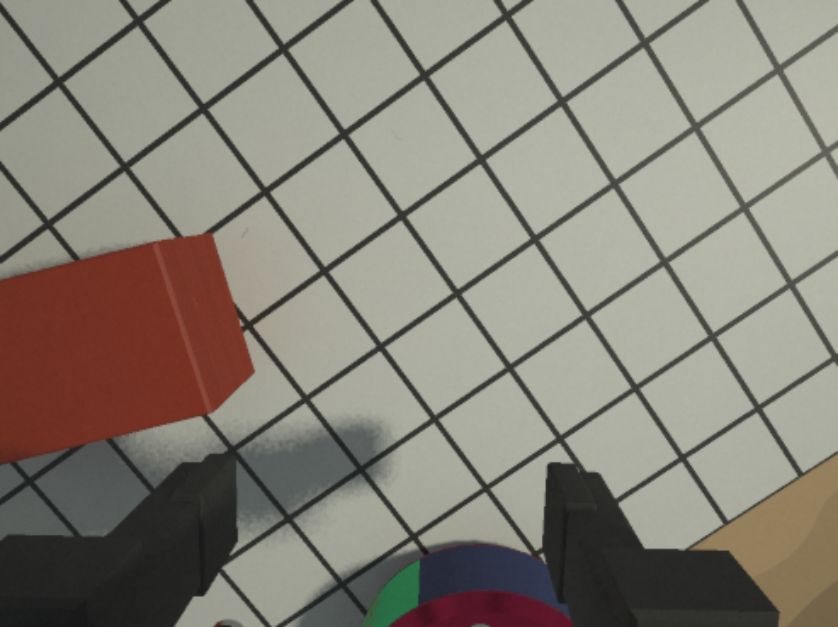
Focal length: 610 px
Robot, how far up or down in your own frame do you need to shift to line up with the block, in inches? up: 1.3
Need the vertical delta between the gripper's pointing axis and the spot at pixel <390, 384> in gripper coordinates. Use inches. up: 0.4
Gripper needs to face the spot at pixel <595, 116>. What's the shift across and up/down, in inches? right: 2.5 and up: 3.9
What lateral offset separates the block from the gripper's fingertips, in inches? left: 3.4
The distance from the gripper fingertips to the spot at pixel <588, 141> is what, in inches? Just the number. 5.0
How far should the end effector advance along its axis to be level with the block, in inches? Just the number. 0.8
